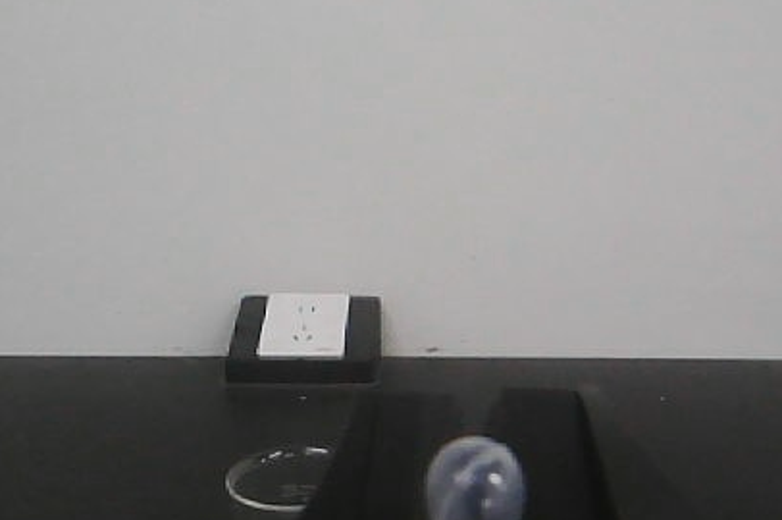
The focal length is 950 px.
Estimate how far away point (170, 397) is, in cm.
89.1
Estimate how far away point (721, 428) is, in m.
0.831
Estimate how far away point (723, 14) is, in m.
0.967
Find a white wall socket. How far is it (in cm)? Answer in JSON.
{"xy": [307, 324], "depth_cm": 97.1}
